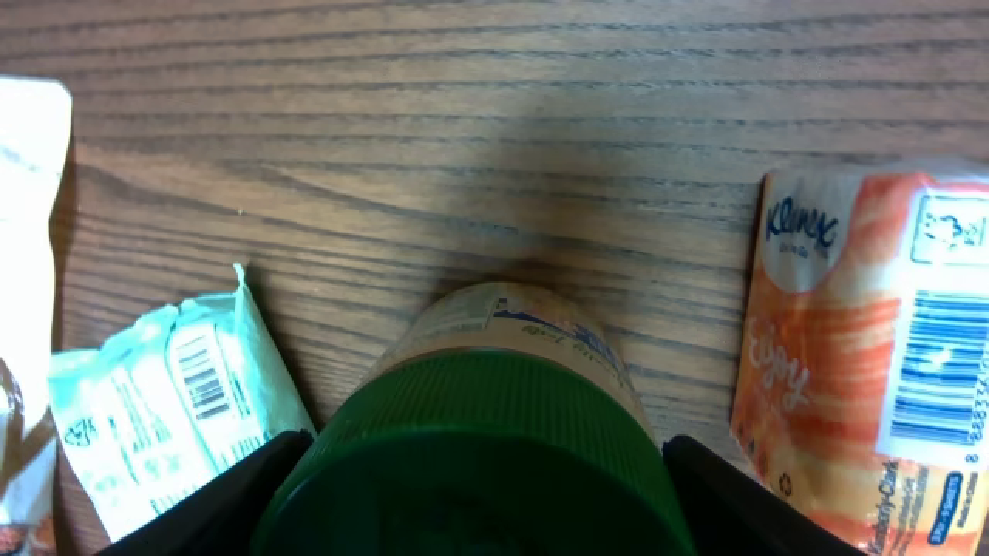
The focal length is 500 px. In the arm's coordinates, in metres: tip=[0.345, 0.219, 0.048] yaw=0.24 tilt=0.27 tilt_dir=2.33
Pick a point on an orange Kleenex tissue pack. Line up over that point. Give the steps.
Orange Kleenex tissue pack: at (859, 414)
Spot straight below the gripper: (516, 357)
Gap right in the image ≈ 0.065 m
Gap up in the image ≈ 0.012 m (measured in the arm's xy plane; from this camera angle, the point appears below the landing spot)
Image right, in the arm's axes = (cos(yaw), sin(yaw)) = (cos(0.24), sin(0.24)) = (0.971, 0.238)
Image up, in the arm's axes = (-sin(yaw), cos(yaw)) = (-0.238, 0.971)
Move = gap right × image right + gap up × image up = 0.065 × (0.971, 0.238) + 0.012 × (-0.238, 0.971) = (0.060, 0.027) m
New position = tip + move = (0.345, 0.219) + (0.060, 0.027) = (0.405, 0.246) m
Length of the move = √(0.060² + 0.027²) = 0.066 m
Lined up before moving (within 0.02 m)? 0.066 ≥ 0.02, so no
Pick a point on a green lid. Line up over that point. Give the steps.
Green lid: at (479, 456)
Spot straight below the gripper: (516, 357)
Gap right in the image ≈ 0.003 m
Gap up in the image ≈ 0.019 m (measured in the arm's xy plane; from this camera angle, the point appears below the landing spot)
Image right, in the arm's axes = (cos(yaw), sin(yaw)) = (cos(0.24), sin(0.24)) = (0.971, 0.238)
Image up, in the arm's axes = (-sin(yaw), cos(yaw)) = (-0.238, 0.971)
Move = gap right × image right + gap up × image up = 0.003 × (0.971, 0.238) + 0.019 × (-0.238, 0.971) = (-0.002, 0.019) m
New position = tip + move = (0.345, 0.219) + (-0.002, 0.019) = (0.343, 0.238) m
Length of the move = √((-0.002)² + 0.019²) = 0.019 m
Lined up before moving (within 0.02 m)? 0.019 < 0.02, so yes
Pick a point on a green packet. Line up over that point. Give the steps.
Green packet: at (173, 399)
Spot straight below the gripper: (516, 357)
Gap right in the image ≈ -0.101 m
Gap up in the image ≈ -0.012 m
Image right, in the arm's axes = (cos(yaw), sin(yaw)) = (cos(0.24), sin(0.24)) = (0.971, 0.238)
Image up, in the arm's axes = (-sin(yaw), cos(yaw)) = (-0.238, 0.971)
Move = gap right × image right + gap up × image up = -0.101 × (0.971, 0.238) + (-0.012) × (-0.238, 0.971) = (-0.095, -0.036) m
New position = tip + move = (0.345, 0.219) + (-0.095, -0.036) = (0.250, 0.183) m
Length of the move = √((-0.095)² + (-0.036)²) = 0.102 m
Lined up before moving (within 0.02 m)? 0.102 ≥ 0.02, so no
